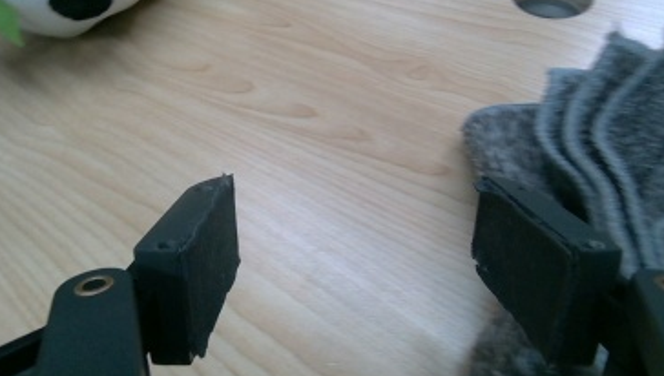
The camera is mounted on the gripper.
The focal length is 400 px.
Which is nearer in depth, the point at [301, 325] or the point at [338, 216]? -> the point at [301, 325]
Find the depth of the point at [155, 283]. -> about 6.8 cm
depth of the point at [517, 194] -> about 8.9 cm
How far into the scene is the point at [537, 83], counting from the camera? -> about 22.7 cm
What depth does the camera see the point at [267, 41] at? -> about 27.8 cm
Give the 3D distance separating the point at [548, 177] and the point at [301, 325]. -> about 12.3 cm
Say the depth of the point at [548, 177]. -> about 17.2 cm
